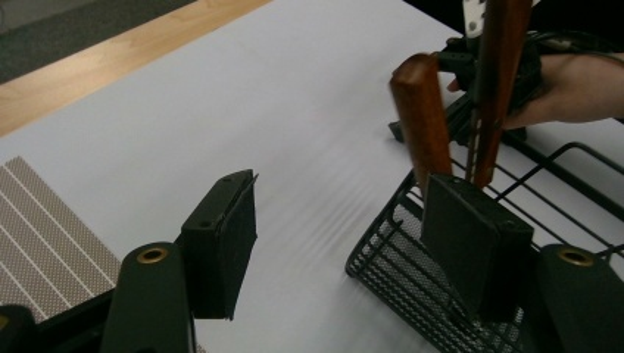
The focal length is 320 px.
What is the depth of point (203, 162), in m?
0.28
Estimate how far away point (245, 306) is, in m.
0.23
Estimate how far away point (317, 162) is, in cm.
30.1
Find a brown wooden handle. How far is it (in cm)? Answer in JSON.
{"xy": [414, 84], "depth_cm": 9.3}
